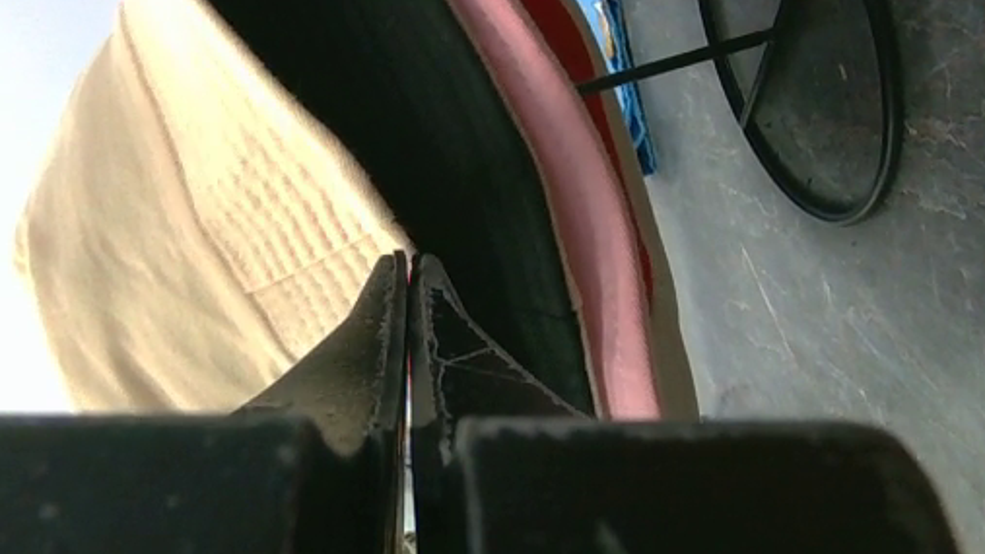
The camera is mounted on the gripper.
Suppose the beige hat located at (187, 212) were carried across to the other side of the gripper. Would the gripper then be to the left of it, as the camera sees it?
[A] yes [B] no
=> A
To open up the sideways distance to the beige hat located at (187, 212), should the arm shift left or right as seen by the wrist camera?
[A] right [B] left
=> A
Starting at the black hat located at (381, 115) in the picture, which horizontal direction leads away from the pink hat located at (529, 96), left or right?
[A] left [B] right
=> A
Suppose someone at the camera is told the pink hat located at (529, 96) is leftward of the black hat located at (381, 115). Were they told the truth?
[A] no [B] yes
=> A
